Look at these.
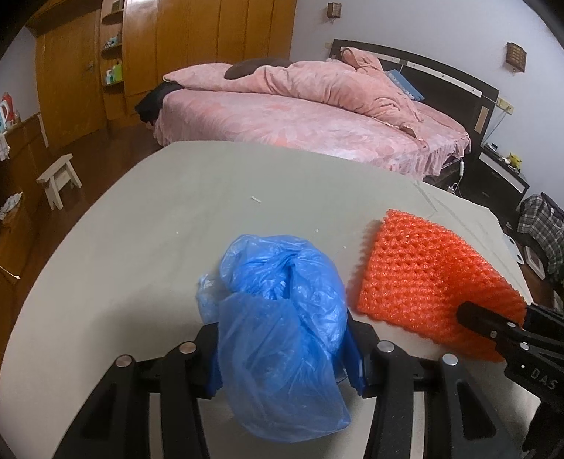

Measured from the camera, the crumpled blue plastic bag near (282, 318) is 86 millimeters away.
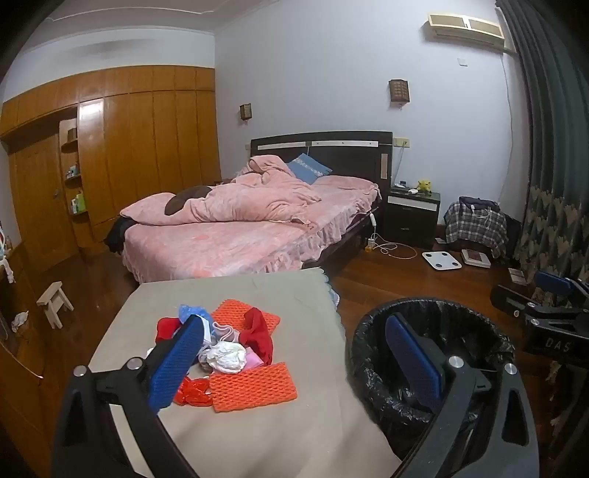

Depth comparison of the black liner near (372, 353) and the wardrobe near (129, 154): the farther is the wardrobe.
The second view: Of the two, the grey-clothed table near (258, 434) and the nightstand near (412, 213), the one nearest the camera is the grey-clothed table.
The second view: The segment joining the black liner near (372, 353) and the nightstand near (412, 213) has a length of 1731 millimeters.
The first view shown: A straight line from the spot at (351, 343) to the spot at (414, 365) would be 28 millimeters long.
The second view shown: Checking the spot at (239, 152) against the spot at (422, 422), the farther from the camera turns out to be the spot at (239, 152).
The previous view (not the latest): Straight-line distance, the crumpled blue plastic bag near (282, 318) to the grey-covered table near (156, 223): 159 millimeters.
